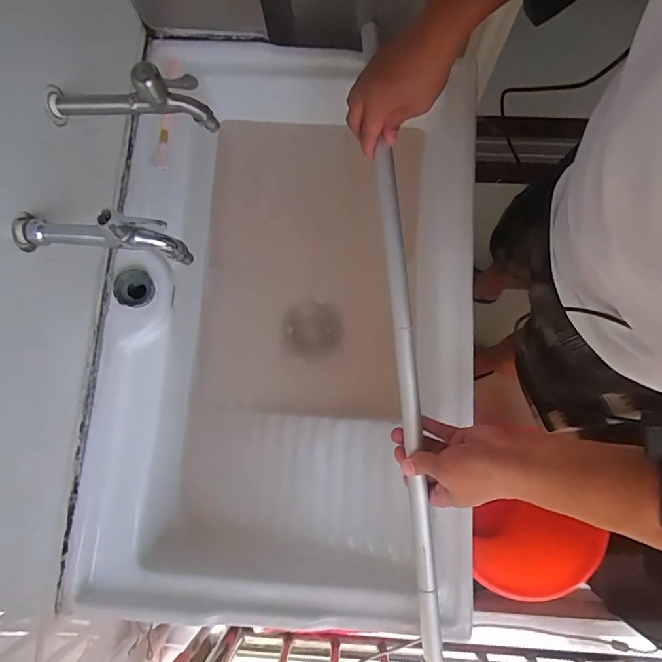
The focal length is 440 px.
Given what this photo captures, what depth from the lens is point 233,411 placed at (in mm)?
701

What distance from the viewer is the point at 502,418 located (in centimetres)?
102.6

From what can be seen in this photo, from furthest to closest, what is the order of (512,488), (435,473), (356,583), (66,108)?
(356,583) → (66,108) → (435,473) → (512,488)

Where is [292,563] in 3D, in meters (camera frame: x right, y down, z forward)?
(-0.051, 0.307, 0.577)

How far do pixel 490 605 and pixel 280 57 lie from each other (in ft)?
4.449

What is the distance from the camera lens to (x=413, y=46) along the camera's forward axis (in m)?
0.429

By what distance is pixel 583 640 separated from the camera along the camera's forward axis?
108.3 centimetres

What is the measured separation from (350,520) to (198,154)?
0.603 metres

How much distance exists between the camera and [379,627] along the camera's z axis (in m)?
0.541

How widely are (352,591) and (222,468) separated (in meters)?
0.236

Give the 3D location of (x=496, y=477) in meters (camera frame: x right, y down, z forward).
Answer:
(0.154, 0.136, 0.405)

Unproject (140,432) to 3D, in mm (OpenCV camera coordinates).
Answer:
(-264, 141, 604)

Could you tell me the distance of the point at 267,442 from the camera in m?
0.651

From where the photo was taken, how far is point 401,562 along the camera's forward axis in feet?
1.885

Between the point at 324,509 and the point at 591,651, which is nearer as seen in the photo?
the point at 324,509

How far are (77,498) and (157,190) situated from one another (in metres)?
0.442

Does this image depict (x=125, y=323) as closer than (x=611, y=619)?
Yes

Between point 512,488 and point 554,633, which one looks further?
point 554,633

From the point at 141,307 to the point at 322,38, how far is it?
87.7 cm

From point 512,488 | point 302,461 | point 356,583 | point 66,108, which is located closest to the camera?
point 512,488

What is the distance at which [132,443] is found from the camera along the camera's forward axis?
1.954 feet

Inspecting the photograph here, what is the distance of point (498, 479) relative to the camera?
1.325 feet

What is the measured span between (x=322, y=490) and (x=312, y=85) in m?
0.642
